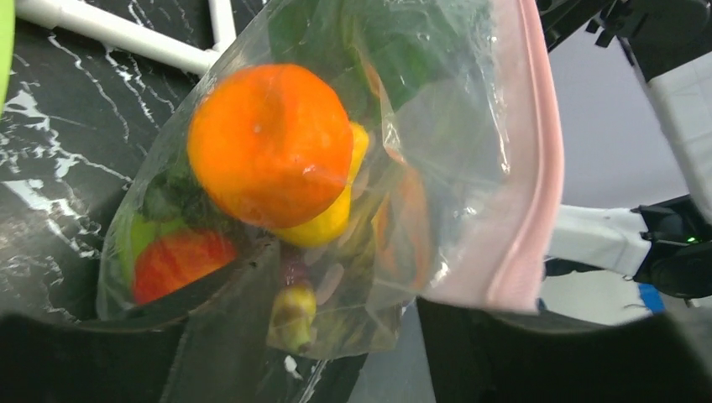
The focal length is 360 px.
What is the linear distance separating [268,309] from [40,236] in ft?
0.691

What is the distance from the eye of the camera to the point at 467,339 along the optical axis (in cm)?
8.5

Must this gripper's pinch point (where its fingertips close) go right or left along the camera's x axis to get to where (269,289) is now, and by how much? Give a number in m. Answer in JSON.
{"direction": "left", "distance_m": 0.028}

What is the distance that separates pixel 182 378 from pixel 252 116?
9.1 cm

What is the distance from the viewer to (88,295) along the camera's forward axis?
254 mm

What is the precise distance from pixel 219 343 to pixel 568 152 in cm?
70.2

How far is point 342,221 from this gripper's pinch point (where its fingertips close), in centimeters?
2.5

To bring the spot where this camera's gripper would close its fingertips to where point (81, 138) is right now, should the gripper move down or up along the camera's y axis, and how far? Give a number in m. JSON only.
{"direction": "up", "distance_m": 0.070}

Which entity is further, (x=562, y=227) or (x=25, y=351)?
(x=562, y=227)

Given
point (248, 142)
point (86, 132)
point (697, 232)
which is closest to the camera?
point (248, 142)

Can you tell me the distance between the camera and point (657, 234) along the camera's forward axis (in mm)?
387

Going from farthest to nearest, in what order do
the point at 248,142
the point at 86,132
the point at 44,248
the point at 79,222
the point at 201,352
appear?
the point at 86,132
the point at 79,222
the point at 44,248
the point at 248,142
the point at 201,352

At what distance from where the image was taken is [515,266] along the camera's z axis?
8.9 cm

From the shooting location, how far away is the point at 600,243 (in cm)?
40.2

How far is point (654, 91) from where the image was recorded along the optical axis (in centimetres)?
30.1

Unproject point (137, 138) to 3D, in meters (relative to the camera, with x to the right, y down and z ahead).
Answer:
(-0.189, -0.060, 0.321)

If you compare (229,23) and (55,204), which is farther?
(229,23)

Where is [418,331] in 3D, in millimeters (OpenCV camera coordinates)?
(106, 194, 557)

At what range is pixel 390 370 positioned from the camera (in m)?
0.476

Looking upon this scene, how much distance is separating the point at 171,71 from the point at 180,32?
0.202 ft

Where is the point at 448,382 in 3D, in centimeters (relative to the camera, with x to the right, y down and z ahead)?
(2.8, 4.9, 10.0)

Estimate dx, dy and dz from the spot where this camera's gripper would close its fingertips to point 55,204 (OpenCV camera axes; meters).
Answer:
(-0.208, -0.018, 0.108)

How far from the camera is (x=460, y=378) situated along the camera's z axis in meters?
0.090

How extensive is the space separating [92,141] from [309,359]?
288 millimetres

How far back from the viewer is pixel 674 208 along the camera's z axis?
396 millimetres

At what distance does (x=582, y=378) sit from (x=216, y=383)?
7.6 centimetres

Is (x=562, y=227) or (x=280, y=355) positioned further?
(x=562, y=227)
